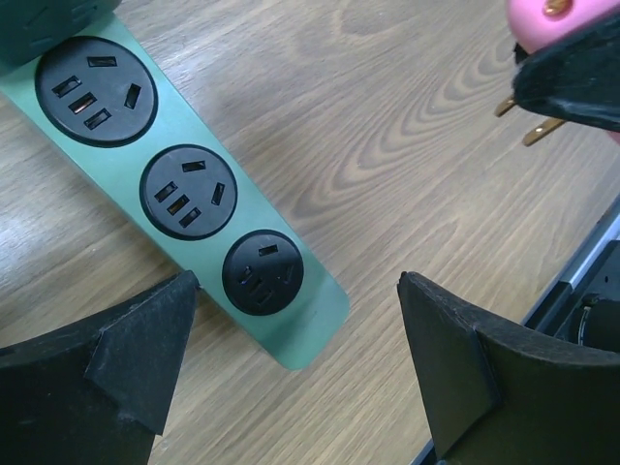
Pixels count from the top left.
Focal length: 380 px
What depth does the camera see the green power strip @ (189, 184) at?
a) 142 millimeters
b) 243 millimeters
a

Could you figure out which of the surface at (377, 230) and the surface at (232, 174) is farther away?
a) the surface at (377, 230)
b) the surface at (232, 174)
a

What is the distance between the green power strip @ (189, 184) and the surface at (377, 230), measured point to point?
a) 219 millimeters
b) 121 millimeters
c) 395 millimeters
b

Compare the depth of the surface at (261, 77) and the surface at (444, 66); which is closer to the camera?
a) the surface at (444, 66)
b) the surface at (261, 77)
b

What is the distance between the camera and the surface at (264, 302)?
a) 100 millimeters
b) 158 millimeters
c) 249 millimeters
b

